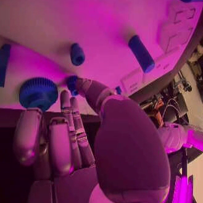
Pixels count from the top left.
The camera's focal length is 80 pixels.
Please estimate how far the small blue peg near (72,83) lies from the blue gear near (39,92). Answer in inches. approx. 1.9 inches
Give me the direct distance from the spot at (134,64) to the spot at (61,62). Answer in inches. approx. 5.3 inches
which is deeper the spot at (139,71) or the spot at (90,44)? the spot at (139,71)
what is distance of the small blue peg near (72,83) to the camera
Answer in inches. approx. 4.4 inches
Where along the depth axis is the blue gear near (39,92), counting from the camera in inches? approx. 3.7 inches
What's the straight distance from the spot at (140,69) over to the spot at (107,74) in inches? approx. 3.4 inches
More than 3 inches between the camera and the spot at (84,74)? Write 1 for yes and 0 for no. 1
